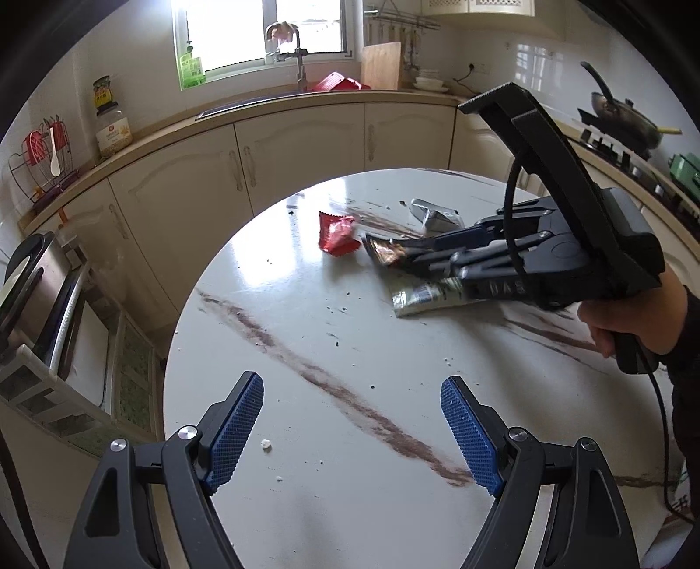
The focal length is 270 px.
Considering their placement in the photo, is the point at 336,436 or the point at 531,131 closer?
the point at 531,131

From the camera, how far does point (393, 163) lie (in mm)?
921

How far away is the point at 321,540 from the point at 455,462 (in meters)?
0.080

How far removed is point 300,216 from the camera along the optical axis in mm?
296

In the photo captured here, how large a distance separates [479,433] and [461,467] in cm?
6.8

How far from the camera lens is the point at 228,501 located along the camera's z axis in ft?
0.360

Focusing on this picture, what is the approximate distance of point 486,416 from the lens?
8.5cm

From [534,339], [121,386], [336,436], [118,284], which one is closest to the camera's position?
[336,436]

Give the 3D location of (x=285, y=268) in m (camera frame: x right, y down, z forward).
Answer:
(-0.060, -0.031, 0.234)

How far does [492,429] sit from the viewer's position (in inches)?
3.06

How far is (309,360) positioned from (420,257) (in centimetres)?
11.7

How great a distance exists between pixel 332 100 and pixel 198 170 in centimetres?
43.5

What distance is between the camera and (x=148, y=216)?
0.629 meters

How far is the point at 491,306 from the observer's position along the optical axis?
0.202 m

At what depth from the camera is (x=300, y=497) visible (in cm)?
11.6

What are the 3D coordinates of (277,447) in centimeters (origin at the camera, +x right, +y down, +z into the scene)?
(-4.2, 7.6, 13.4)

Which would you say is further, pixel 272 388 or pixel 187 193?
pixel 187 193
